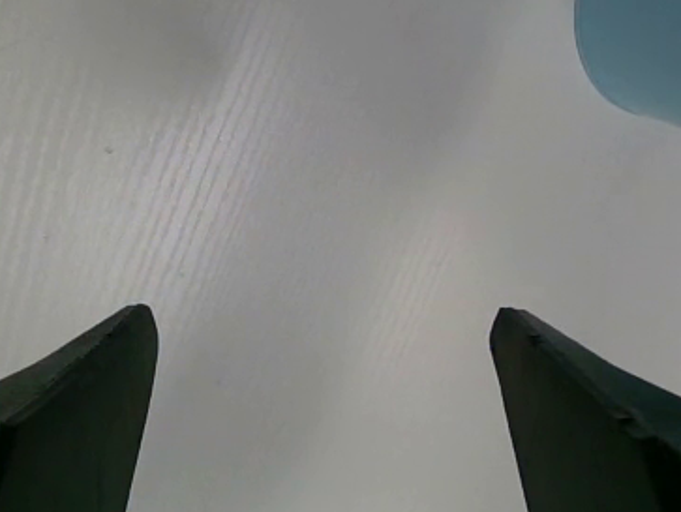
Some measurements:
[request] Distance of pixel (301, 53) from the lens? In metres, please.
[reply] Approximately 0.265 metres.
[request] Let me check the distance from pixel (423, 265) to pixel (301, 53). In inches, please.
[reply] That's roughly 4.2 inches.
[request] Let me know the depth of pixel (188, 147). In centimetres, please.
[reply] It's 26.5 centimetres away.
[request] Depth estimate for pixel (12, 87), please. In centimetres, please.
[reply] About 23.8 centimetres.
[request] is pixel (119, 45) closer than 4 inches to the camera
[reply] No
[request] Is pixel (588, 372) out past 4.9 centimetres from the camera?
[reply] Yes
